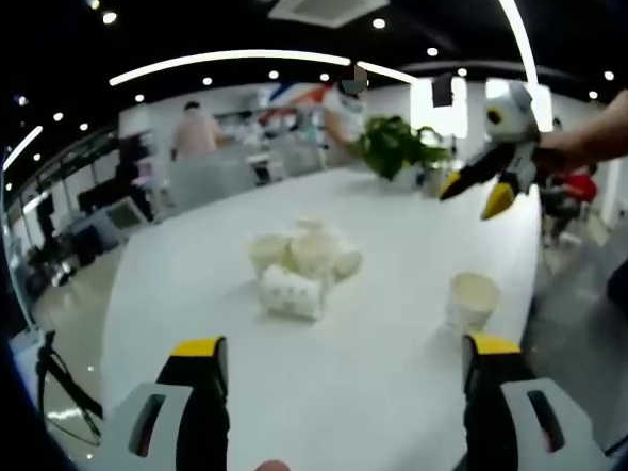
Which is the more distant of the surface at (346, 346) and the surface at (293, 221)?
The surface at (293, 221) lies farther out.
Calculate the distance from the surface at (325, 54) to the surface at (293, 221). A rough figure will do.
About 4353 mm.
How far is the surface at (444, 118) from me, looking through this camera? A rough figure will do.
Roughly 4380 mm.
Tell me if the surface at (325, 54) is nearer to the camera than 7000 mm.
yes
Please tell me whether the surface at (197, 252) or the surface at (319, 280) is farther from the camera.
It would be the surface at (197, 252).
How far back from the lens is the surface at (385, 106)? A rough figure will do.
Roughly 5390 mm from the viewpoint.
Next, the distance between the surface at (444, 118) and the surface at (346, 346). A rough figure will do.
Roughly 5984 mm.
